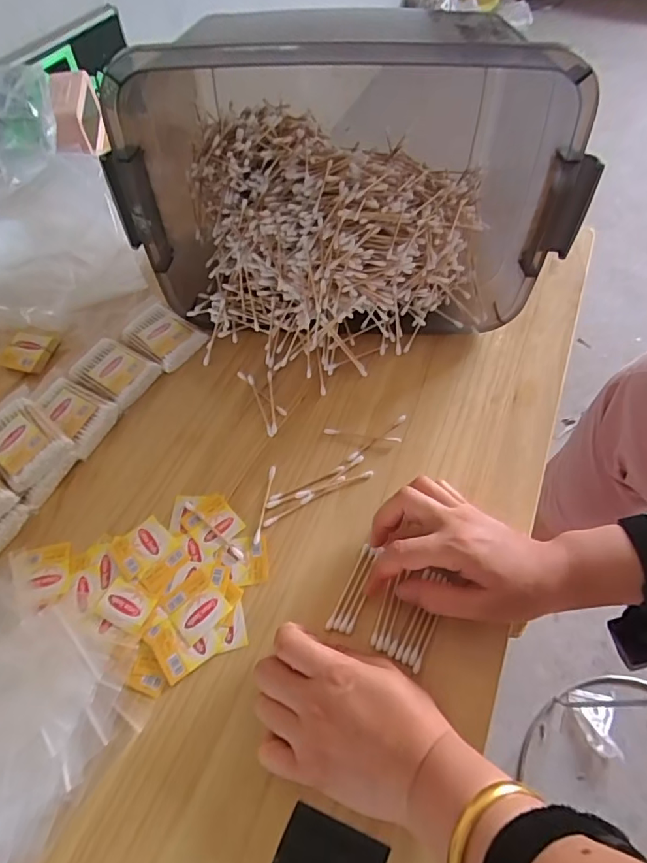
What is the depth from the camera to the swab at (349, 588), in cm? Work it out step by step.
Opposite edges: (370, 546), (329, 631)
Real size parallel to the image plane ~ 7.5 cm
Apparent size = sqrt((370 - 329)**2 + (631 - 546)**2) = 94 px
Focal length ~ 490 px
Depth = focal length * real size / apparent size = 490 * 7.5 / 94 = 39.1 cm
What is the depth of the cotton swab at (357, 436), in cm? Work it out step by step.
Opposite edges: (323, 432), (401, 440)
Real size parallel to the image plane ~ 7.5 cm
Apparent size = sqrt((401 - 323)**2 + (440 - 432)**2) = 78 px
Depth = focal length * real size / apparent size = 490 * 7.5 / 78 = 47.1 cm
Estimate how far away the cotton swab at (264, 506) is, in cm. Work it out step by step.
Opposite edges: (273, 465), (255, 548)
Real size parallel to the image plane ~ 7.4 cm
Apparent size = sqrt((273 - 255)**2 + (548 - 465)**2) = 85 px
Depth = focal length * real size / apparent size = 490 * 7.4 / 85 = 42.7 cm
